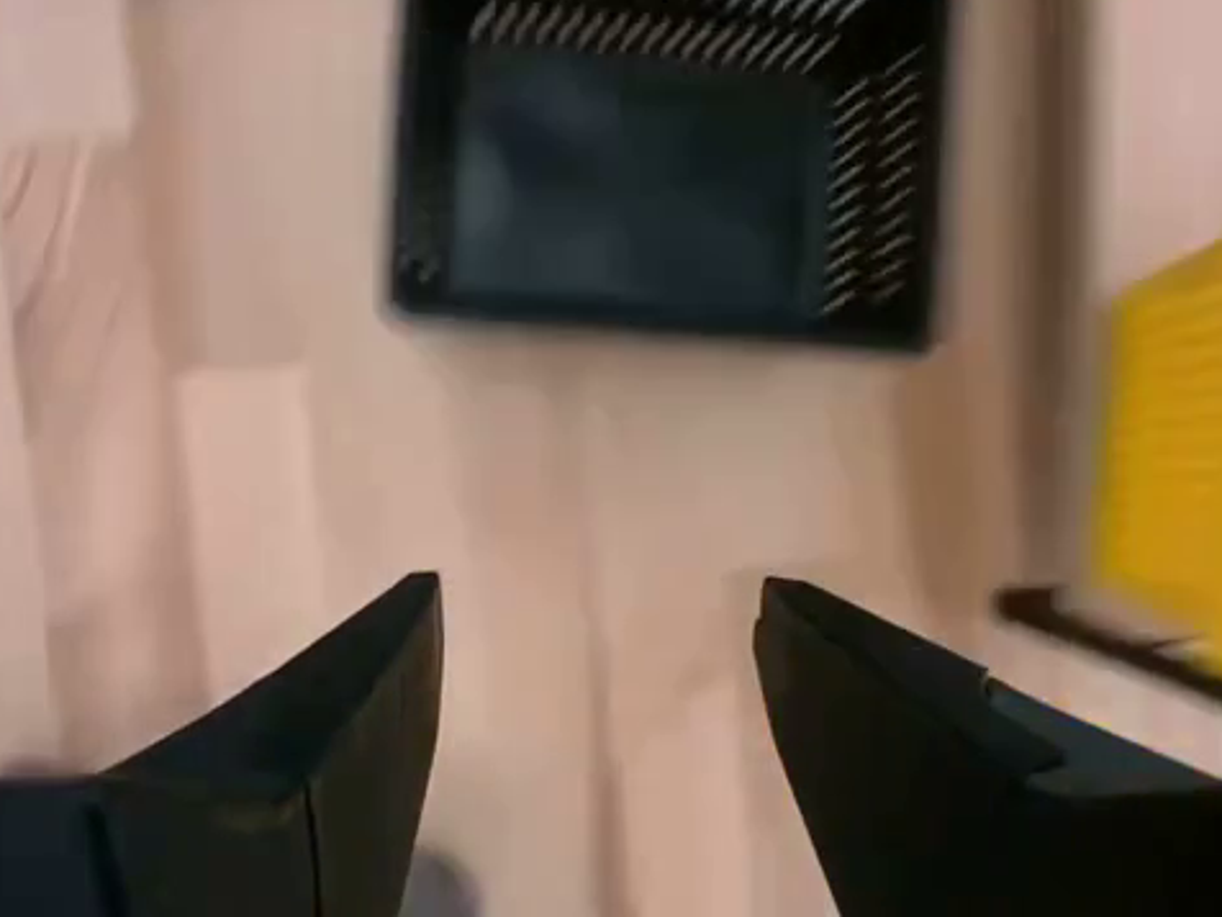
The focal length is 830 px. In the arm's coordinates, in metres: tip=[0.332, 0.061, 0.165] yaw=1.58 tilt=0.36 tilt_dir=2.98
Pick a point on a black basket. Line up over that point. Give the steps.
Black basket: pixel (666, 157)
Spot straight below the gripper: (531, 508)
Error right in the image: about 0.046 m
Error up in the image: about 0.121 m
Image right, in the arm's axes = (cos(yaw), sin(yaw)) = (cos(1.58), sin(1.58)) = (-0.009, 1.000)
Image up, in the arm's axes = (-sin(yaw), cos(yaw)) = (-1.000, -0.009)
Move = error right * image right + error up * image up = 0.046 * (-0.009, 1.000) + 0.121 * (-1.000, -0.009) = (-0.121, 0.045) m
Target = tip + move = (0.332, 0.061) + (-0.121, 0.045) = (0.211, 0.106) m
Distance to move = sqrt((-0.121)^2 + 0.045^2) = 0.129 m
Lined up already (within 0.02 m)? 0.129 >= 0.02, so no
